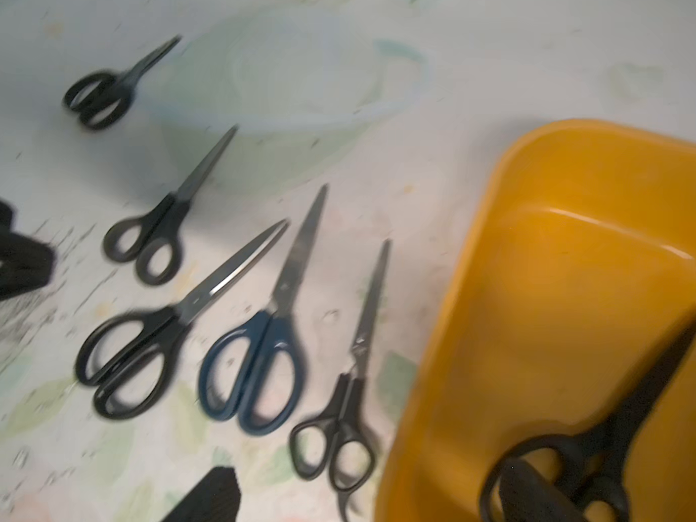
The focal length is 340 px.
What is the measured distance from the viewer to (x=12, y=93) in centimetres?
35.6

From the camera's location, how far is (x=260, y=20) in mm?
347

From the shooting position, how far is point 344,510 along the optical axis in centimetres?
19.2

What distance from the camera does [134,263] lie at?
27.0 centimetres

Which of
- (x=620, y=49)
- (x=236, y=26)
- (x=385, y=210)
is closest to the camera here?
(x=385, y=210)

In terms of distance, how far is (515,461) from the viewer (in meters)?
0.09

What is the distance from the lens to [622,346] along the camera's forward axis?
200mm

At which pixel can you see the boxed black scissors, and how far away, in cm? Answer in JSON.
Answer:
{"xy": [627, 398], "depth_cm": 18.5}

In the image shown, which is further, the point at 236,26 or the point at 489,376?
the point at 236,26

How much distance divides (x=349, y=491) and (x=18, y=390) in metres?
0.25

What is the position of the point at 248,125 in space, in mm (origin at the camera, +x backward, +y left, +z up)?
(-303, 85, 108)

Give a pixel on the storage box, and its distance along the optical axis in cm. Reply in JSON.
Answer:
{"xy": [554, 283], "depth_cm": 21.8}

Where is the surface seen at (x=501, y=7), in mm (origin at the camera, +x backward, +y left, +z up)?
(-312, -137, 210)

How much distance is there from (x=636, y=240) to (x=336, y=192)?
0.680 ft

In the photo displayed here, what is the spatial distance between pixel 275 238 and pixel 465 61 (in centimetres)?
21.3

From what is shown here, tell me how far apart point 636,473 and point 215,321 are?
0.889 ft

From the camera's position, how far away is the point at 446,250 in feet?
0.79

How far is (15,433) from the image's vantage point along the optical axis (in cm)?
23.7

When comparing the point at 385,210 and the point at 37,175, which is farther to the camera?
the point at 37,175
